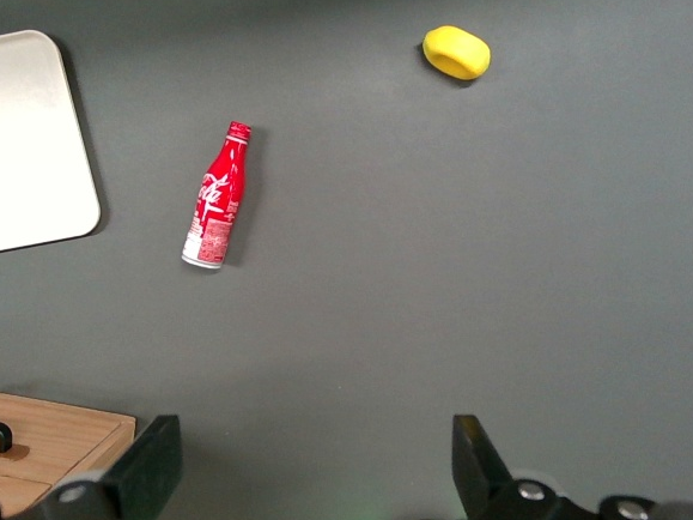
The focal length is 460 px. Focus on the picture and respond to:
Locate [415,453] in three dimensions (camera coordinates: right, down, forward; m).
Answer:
(0.102, 0.286, 0.677)

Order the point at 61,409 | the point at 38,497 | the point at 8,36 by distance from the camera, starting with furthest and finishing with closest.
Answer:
1. the point at 61,409
2. the point at 8,36
3. the point at 38,497

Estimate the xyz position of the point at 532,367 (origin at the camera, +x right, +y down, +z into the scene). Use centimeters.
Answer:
(26.6, 15.4, 66.1)

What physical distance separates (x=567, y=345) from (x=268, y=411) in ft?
1.44

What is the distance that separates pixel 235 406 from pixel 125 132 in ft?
1.35

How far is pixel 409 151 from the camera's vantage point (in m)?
0.62

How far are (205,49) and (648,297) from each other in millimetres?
694

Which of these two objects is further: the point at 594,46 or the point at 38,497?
the point at 594,46

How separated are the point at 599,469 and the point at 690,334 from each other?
23.6 centimetres

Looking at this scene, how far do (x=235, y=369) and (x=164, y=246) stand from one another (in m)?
0.20

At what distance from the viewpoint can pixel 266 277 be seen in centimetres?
64.0

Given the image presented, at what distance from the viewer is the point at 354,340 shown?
653 millimetres

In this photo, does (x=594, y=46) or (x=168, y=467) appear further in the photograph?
(x=594, y=46)

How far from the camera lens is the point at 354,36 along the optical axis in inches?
23.61

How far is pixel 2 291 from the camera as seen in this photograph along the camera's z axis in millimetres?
639

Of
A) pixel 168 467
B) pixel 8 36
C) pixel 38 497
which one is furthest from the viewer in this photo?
pixel 8 36

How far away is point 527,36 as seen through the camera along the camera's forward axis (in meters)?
0.60

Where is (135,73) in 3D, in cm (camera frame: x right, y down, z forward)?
(-27.8, -24.6, 60.3)

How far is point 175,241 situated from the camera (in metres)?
0.63

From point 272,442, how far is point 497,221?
45.2 cm

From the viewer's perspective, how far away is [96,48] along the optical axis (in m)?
0.60

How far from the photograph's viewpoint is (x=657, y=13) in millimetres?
601

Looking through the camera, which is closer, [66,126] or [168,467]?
[168,467]
